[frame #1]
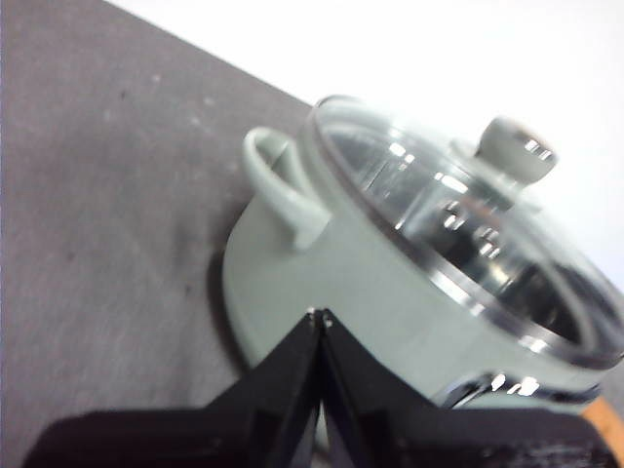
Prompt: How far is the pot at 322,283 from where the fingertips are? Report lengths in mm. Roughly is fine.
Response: Roughly 92mm.

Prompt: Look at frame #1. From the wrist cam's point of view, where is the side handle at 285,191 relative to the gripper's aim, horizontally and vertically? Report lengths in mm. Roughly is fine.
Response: Left: 16mm and up: 18mm.

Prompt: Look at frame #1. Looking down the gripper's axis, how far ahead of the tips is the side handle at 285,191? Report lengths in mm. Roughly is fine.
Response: Roughly 88mm.

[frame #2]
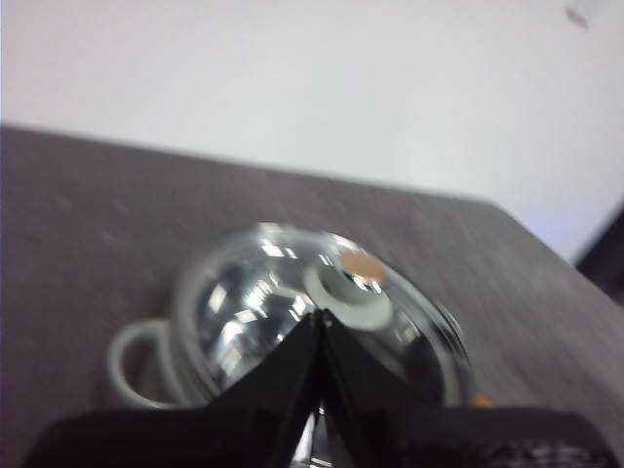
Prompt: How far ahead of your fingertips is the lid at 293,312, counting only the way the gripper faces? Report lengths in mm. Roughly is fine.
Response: Roughly 225mm.

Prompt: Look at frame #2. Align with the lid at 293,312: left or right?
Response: Left.

